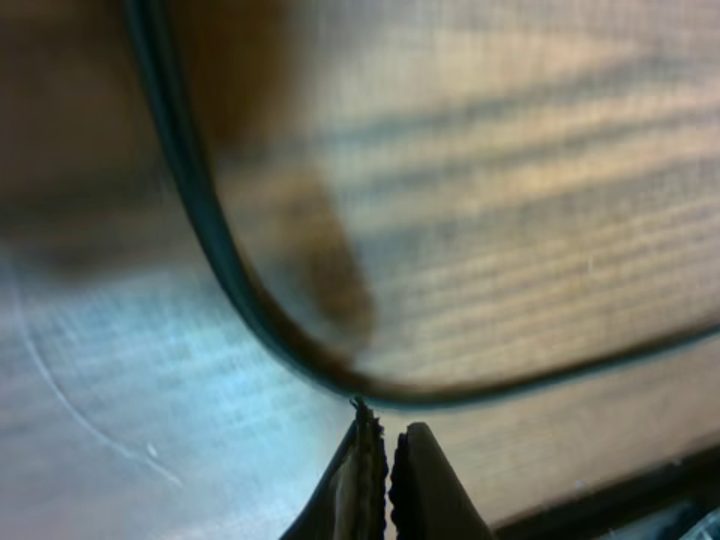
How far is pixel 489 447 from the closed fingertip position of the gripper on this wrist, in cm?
7.6

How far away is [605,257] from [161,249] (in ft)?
0.319

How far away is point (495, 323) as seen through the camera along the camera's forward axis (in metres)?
0.115

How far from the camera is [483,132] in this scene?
82 millimetres

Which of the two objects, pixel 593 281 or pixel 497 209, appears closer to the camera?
pixel 497 209

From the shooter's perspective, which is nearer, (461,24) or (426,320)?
(461,24)

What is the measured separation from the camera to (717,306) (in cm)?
14.9

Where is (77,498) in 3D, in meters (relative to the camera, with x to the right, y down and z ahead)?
(-0.060, 0.049, 0.110)

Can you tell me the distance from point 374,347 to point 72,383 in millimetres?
56

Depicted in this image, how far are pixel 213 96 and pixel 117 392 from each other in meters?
0.059

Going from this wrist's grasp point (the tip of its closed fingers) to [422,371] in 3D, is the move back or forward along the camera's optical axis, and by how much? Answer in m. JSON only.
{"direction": "forward", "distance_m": 0.024}

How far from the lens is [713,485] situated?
9.58 inches

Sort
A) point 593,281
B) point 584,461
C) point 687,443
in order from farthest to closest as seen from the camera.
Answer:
point 687,443
point 584,461
point 593,281

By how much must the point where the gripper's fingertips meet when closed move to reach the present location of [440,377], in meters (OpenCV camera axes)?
(0.012, -0.007, 0.028)

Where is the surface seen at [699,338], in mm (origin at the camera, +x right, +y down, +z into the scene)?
(119, 24, 160)

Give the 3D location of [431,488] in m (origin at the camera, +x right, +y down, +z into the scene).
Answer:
(0.010, 0.030, 0.066)

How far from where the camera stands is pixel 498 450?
162 mm

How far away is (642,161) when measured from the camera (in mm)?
98

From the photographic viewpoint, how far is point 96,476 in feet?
0.351

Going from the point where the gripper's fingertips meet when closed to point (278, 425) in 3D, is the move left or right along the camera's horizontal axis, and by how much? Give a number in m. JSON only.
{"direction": "left", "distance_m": 0.027}

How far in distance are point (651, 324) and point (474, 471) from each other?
0.076 meters

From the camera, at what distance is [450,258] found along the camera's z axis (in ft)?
0.322

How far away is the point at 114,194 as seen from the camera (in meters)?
0.070

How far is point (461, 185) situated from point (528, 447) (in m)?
0.122

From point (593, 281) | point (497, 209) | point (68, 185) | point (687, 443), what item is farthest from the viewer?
point (687, 443)

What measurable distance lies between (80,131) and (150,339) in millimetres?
38

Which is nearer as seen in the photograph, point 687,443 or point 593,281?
point 593,281
